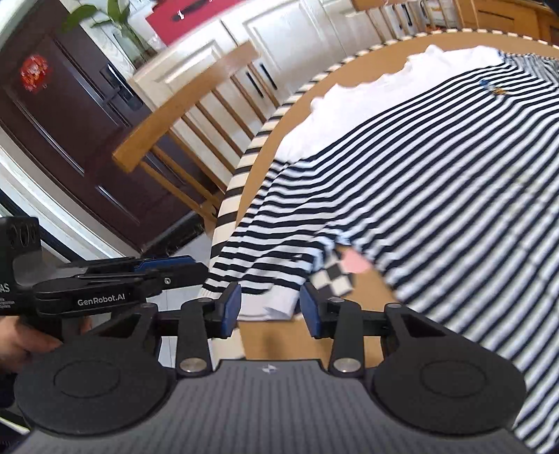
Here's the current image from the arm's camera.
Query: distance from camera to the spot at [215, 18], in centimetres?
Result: 81
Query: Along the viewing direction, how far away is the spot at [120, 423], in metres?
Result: 0.03
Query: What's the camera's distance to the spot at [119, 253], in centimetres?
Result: 179
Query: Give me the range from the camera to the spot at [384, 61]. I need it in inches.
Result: 17
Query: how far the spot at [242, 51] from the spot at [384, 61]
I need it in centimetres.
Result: 37
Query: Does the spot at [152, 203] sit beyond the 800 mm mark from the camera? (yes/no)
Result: Yes.
